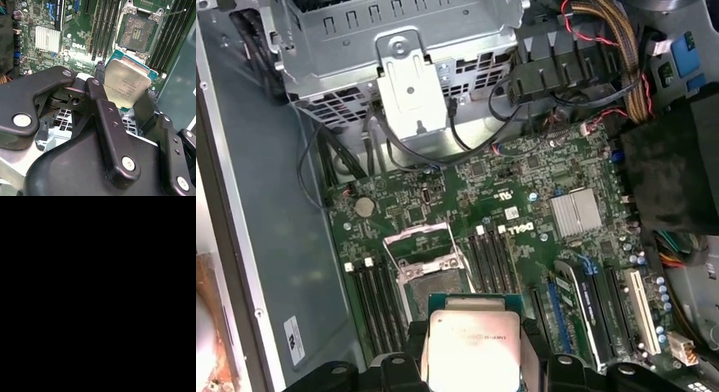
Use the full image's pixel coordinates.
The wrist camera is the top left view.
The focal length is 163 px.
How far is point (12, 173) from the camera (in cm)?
5.8
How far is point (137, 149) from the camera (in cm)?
8.0
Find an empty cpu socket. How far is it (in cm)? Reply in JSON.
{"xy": [136, 33], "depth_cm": 29.7}
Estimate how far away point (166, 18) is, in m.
0.283
